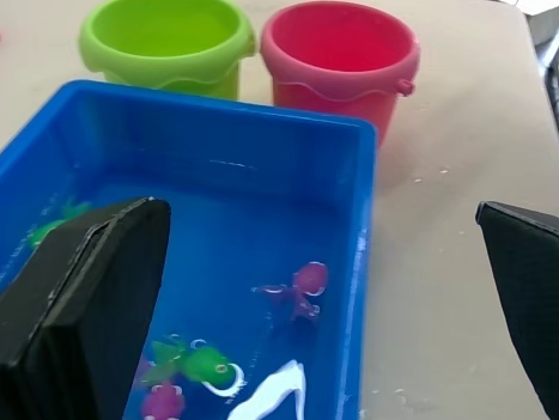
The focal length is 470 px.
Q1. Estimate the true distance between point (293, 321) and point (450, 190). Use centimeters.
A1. 18 cm

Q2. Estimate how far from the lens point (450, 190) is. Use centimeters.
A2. 35 cm

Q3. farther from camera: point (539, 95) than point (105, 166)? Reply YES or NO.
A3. YES

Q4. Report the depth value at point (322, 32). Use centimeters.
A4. 36 cm

